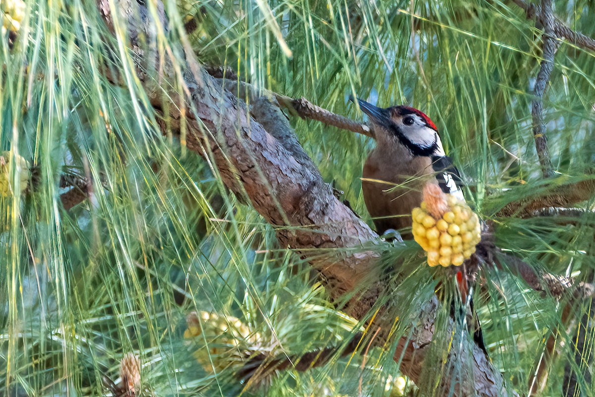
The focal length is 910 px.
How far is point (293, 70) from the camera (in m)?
0.64
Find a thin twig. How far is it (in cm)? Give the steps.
Pixel: (298, 106)
Opposite edges: (217, 79), (373, 132)
Size in pixels = √((373 - 217)² + (132 - 79)²) = 165 px
True size ≈ 11.0 cm
Depth = focal length · true size / size in pixels = 910 · 11.0 / 165 = 60.7 cm
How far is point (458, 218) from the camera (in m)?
0.43
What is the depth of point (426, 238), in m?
0.44
